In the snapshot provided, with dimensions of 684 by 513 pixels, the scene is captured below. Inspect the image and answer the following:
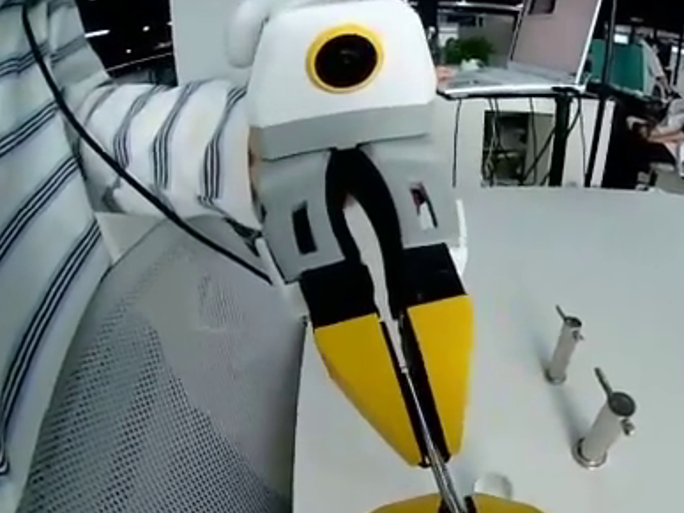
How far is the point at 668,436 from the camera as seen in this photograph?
178mm

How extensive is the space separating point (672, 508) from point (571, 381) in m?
0.14

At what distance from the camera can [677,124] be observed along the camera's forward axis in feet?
4.96

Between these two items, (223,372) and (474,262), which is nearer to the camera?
(223,372)

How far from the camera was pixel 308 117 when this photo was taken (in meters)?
0.14

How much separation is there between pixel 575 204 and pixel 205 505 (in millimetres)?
617

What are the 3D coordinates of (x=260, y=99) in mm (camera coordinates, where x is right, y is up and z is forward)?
(-34, 60, 134)

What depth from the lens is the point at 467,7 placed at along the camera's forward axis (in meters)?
4.19

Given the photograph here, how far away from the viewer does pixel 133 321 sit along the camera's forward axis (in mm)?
242

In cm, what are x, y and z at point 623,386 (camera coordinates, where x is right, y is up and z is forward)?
(22.8, -10.1, 23.0)

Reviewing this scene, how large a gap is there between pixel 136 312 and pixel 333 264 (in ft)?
0.65

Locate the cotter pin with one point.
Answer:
[442, 482]

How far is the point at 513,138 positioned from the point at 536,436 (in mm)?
2585

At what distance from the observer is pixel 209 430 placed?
0.24 metres

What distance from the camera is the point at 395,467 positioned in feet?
0.73

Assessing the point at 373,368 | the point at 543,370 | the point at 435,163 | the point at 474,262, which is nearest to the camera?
the point at 373,368

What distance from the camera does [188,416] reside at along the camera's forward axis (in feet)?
0.78
